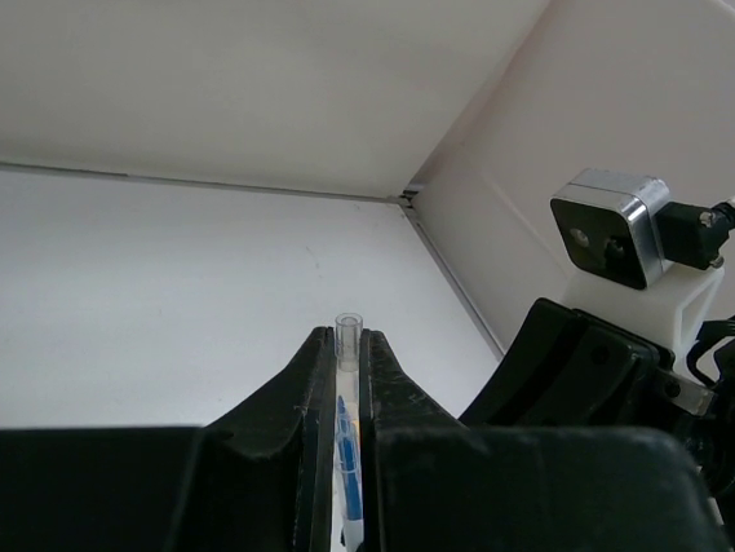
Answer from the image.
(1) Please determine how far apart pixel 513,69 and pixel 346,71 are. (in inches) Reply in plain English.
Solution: That's roughly 13.3 inches.
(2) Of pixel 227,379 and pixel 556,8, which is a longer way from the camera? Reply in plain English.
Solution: Pixel 556,8 is the farther one.
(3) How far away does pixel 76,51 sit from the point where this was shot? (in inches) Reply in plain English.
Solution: Depth: 21.2 inches.
